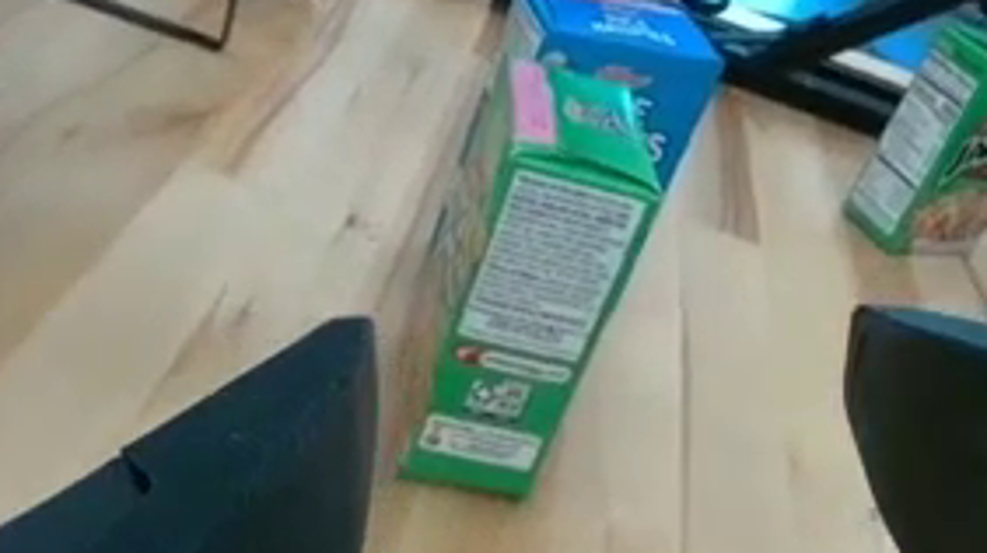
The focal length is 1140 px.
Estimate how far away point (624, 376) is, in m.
0.45
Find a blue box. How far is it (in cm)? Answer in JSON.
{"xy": [628, 40], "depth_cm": 41.1}
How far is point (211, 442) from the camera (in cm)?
7.6
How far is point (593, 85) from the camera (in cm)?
36.0
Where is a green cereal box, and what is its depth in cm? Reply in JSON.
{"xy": [551, 197], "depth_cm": 30.7}
